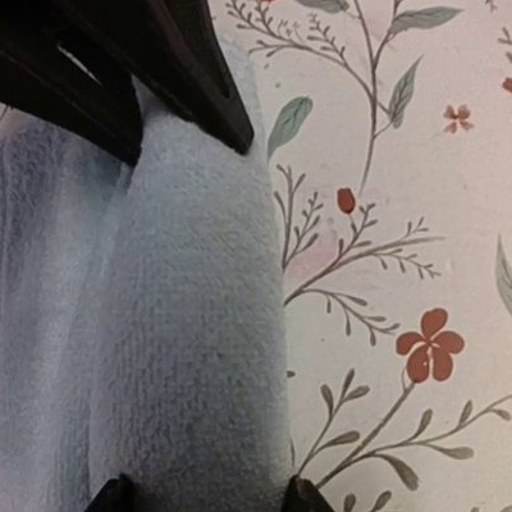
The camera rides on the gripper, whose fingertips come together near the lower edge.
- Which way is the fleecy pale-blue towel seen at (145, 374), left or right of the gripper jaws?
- left
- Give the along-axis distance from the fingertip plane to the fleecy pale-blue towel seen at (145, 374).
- 11 mm
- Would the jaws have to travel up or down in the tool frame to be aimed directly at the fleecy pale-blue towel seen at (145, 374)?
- up
